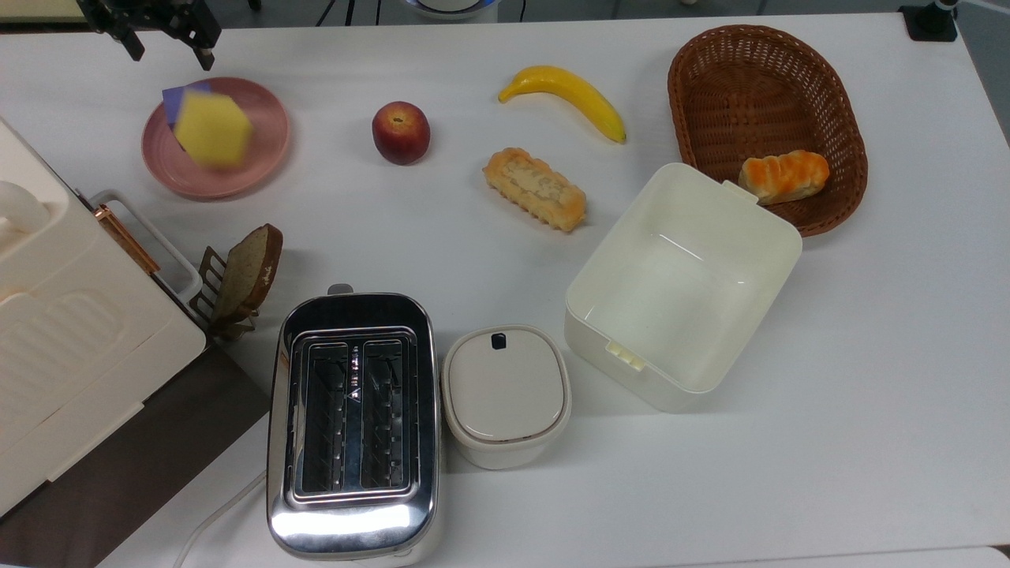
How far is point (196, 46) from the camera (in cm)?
82.5
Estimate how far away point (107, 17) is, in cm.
83.1
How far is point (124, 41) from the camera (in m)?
0.841
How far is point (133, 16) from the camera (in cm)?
79.6
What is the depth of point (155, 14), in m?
0.787
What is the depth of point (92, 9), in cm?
80.1
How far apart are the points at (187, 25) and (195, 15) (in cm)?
4.3
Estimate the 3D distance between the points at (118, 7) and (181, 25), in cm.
7.1
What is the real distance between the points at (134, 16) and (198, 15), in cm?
7.9
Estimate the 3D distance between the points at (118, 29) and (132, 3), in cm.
8.2
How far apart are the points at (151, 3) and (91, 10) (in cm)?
8.4
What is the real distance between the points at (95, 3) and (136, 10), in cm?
5.0
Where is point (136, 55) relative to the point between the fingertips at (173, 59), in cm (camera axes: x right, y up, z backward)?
-4.3, 0.3, 0.5
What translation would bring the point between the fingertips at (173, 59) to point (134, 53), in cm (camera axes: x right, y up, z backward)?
-4.3, 0.4, 1.1
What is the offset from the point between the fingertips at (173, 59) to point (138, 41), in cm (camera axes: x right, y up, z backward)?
-4.0, 2.0, 0.7
